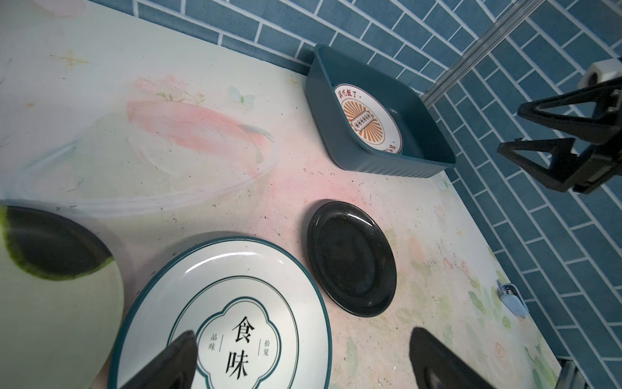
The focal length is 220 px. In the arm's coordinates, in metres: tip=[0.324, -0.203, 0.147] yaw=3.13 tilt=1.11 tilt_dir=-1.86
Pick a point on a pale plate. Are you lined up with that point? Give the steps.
Pale plate: at (50, 319)
Where the gripper would land, going straight down: (225, 352)
Offset right in the image ≈ -0.125 m
Offset up in the image ≈ 0.018 m
Image right, in the arm's axes = (cos(yaw), sin(yaw)) = (cos(3.13), sin(3.13)) = (-1.000, 0.012)
Image up, in the arm's axes = (-sin(yaw), cos(yaw)) = (-0.012, -1.000)
Move = offset right · image right + offset up · image up = -0.125 · (-1.000, 0.012) + 0.018 · (-0.012, -1.000) = (0.125, -0.019) m
Target = tip + move = (0.324, -0.203) + (0.125, -0.019) = (0.449, -0.222) m
Distance to move = √(0.125² + (-0.019)²) = 0.126 m
Lined up (within 0.02 m)? 0.126 ≥ 0.02, so no
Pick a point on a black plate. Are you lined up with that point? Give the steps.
Black plate: at (351, 257)
Where the gripper would land, going straight down: (225, 352)
Offset right in the image ≈ 0.153 m
Offset up in the image ≈ 0.108 m
Image right, in the arm's axes = (cos(yaw), sin(yaw)) = (cos(3.13), sin(3.13)) = (-1.000, 0.012)
Image up, in the arm's axes = (-sin(yaw), cos(yaw)) = (-0.012, -1.000)
Move = offset right · image right + offset up · image up = 0.153 · (-1.000, 0.012) + 0.108 · (-0.012, -1.000) = (-0.154, -0.106) m
Target = tip + move = (0.324, -0.203) + (-0.154, -0.106) = (0.170, -0.309) m
Distance to move = √((-0.154)² + (-0.106)²) = 0.187 m
Lined up (within 0.02 m)? 0.187 ≥ 0.02, so no
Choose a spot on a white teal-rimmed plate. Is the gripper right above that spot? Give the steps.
White teal-rimmed plate: at (235, 302)
Where the gripper would land, going straight down: (225, 352)
Offset right in the image ≈ 0.003 m
Offset up in the image ≈ 0.040 m
Image right, in the arm's axes = (cos(yaw), sin(yaw)) = (cos(3.13), sin(3.13)) = (-1.000, 0.012)
Image up, in the arm's axes = (-sin(yaw), cos(yaw)) = (-0.012, -1.000)
Move = offset right · image right + offset up · image up = 0.003 · (-1.000, 0.012) + 0.040 · (-0.012, -1.000) = (-0.003, -0.040) m
Target = tip + move = (0.324, -0.203) + (-0.003, -0.040) = (0.321, -0.243) m
Distance to move = √((-0.003)² + (-0.040)²) = 0.040 m
Lined up (within 0.02 m)? 0.040 ≥ 0.02, so no
